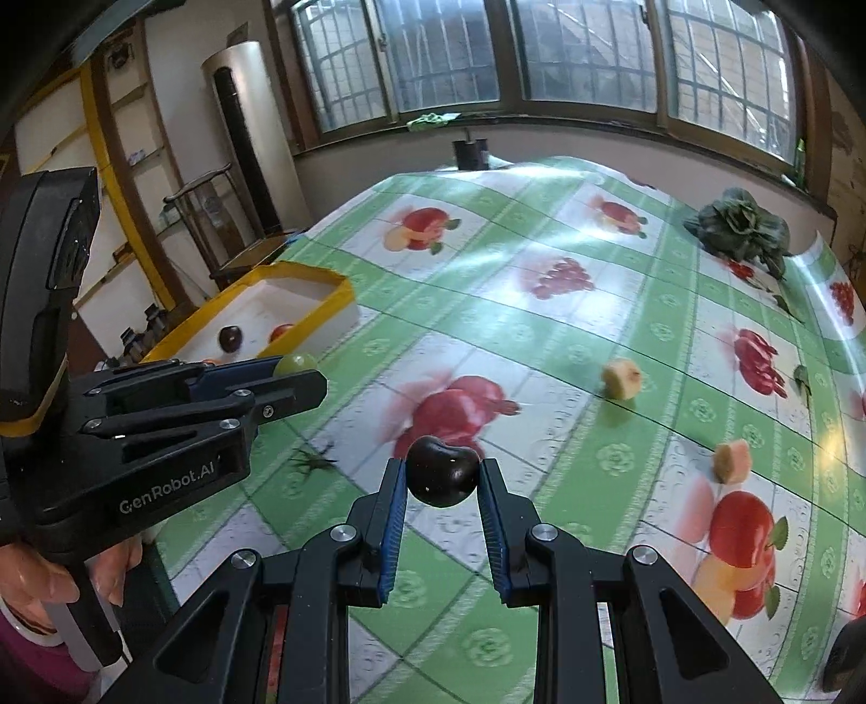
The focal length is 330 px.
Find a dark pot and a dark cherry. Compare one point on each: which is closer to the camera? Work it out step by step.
Dark pot: at (469, 151), depth ≈ 46.1 cm
Dark cherry: at (443, 477), depth ≈ 11.0 cm
Comparison: 11.0 < 46.1
Closer: dark cherry
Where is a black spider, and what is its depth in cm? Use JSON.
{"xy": [314, 462], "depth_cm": 20.7}
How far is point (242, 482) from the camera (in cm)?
20.3
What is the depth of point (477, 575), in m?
0.147
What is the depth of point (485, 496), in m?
0.101
